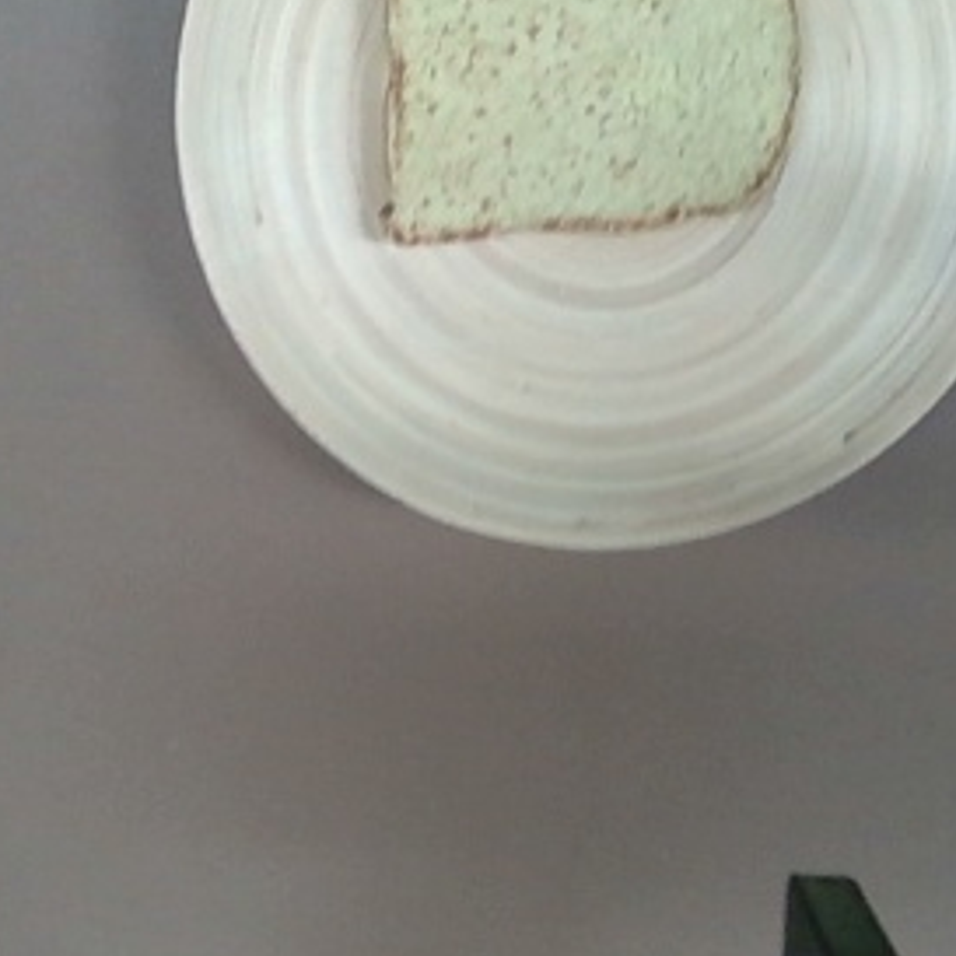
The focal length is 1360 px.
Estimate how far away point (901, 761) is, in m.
0.587
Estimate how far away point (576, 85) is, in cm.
46.6
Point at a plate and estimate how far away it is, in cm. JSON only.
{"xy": [674, 383], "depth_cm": 51.0}
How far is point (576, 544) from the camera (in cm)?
51.1
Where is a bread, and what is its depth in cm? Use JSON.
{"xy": [593, 57], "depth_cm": 46.4}
